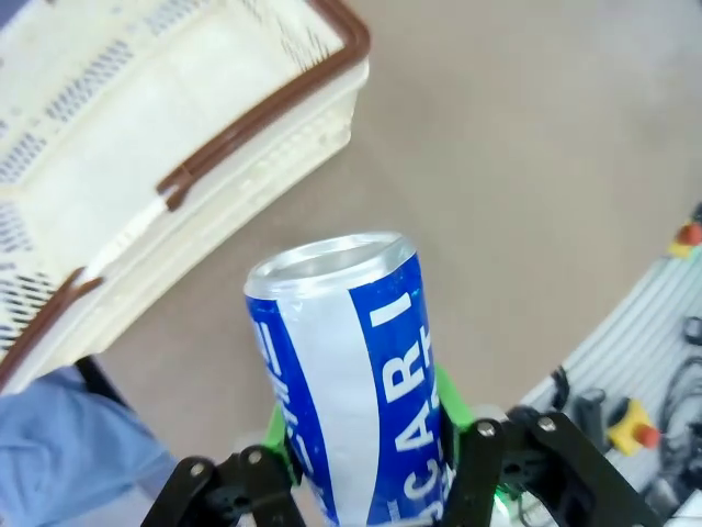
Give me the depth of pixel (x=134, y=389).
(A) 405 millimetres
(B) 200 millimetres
A
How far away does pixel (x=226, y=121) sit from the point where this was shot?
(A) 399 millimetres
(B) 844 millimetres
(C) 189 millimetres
A
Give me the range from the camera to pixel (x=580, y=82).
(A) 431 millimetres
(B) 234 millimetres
A
